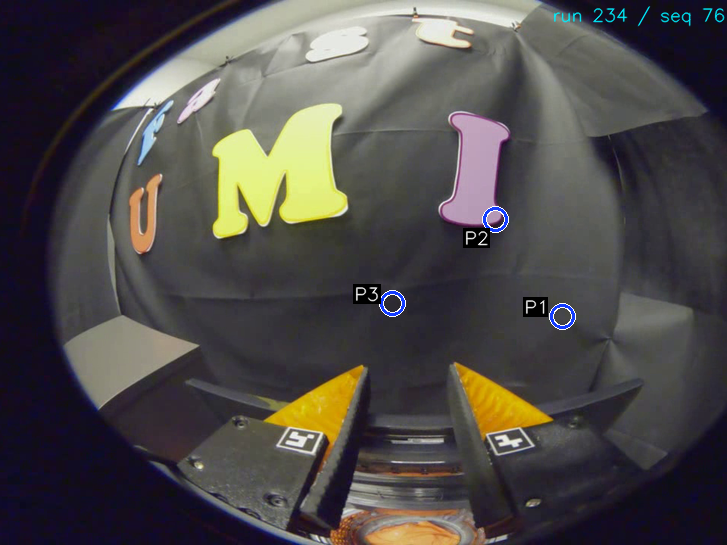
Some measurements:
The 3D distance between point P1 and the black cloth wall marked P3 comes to 39cm.
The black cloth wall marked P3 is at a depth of 53cm.
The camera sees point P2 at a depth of 46cm.
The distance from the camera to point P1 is 39cm.
